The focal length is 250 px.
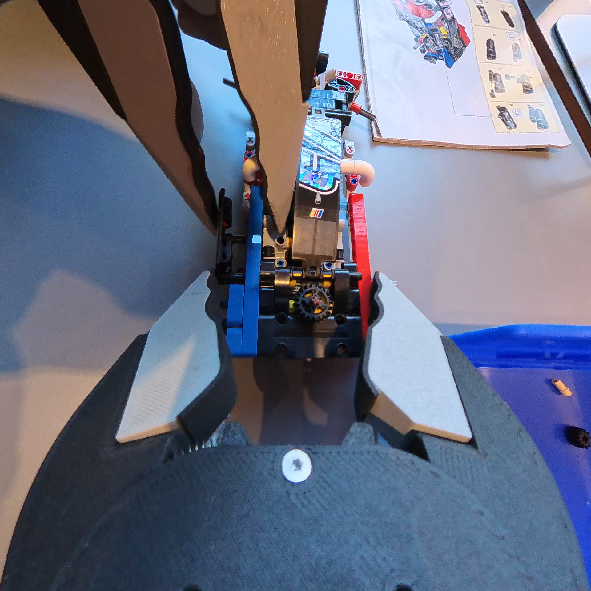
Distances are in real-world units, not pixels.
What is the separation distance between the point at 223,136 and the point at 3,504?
0.925 ft

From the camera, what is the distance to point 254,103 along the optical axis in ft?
0.327

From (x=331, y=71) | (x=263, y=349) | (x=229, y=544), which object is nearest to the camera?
(x=229, y=544)

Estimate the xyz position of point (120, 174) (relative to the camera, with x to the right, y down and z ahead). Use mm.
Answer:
(-137, -94, 194)

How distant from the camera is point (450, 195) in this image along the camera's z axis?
0.221m

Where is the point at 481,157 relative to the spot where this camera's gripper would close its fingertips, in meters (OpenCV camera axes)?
(0.177, -0.117, 0.082)

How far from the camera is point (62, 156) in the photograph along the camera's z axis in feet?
0.631

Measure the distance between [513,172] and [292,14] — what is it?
0.842 feet

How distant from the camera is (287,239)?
14.3cm

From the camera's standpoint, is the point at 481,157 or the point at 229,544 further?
the point at 481,157

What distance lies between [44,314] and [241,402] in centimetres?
14.3

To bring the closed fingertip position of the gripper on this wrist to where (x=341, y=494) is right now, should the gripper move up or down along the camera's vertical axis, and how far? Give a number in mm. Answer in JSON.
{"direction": "down", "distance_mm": 51}

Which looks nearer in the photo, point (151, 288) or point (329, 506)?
point (329, 506)

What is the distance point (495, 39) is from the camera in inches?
10.61

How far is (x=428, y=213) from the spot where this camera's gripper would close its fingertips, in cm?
14.3

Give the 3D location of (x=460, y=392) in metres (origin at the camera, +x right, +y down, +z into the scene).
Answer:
(0.046, 0.027, 0.069)

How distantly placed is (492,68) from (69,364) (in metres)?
0.465

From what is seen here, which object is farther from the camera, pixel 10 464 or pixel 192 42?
pixel 192 42

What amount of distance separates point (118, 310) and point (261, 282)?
0.108 m

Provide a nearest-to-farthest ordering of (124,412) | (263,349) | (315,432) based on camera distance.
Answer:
1. (124,412)
2. (263,349)
3. (315,432)

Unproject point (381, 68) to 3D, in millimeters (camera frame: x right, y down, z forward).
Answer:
(85, -223, 244)

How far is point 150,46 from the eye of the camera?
0.289 feet

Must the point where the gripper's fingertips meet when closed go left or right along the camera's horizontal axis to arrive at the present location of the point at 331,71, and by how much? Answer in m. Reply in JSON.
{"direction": "right", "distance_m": 0.028}

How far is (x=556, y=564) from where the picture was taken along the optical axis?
4.1 cm

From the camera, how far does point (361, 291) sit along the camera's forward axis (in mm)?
140

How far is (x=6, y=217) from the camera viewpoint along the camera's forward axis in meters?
0.177

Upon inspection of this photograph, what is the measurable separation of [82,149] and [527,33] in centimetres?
47.9
